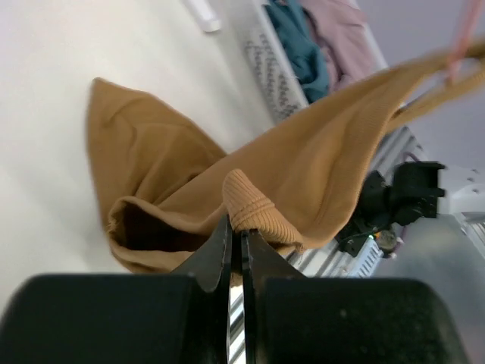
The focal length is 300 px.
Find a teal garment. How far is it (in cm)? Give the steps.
Pixel: (289, 19)
Endpoints: (286, 53), (312, 41)
Apparent size = sqrt((312 - 286)^2 + (53 - 41)^2) = 29 px
Physical size ≈ 4.1 cm
Depth = focal length * physical size / apparent size = 300 * 4.1 / 29 = 42.4 cm
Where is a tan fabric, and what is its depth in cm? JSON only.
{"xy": [167, 183], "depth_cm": 37.2}
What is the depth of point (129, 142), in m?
0.367
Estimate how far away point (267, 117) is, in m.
0.519
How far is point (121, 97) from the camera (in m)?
0.390
